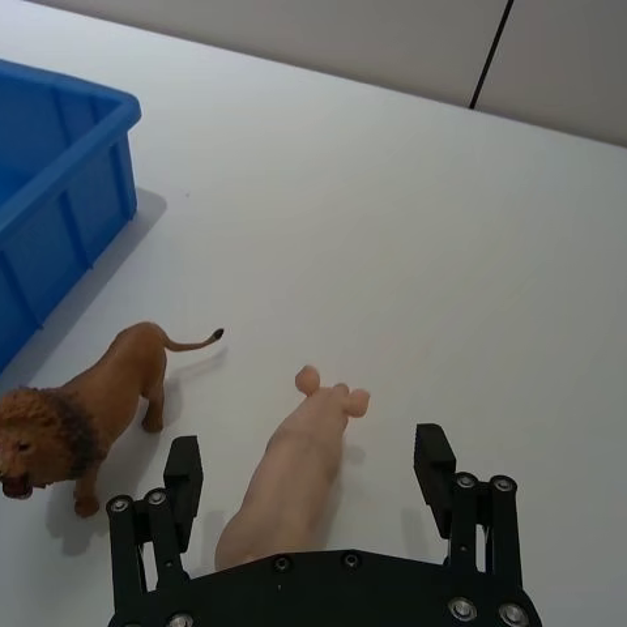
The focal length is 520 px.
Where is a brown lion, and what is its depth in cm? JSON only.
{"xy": [47, 436], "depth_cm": 15.8}
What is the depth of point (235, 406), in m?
0.24
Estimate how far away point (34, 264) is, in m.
0.24
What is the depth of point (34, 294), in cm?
25.0
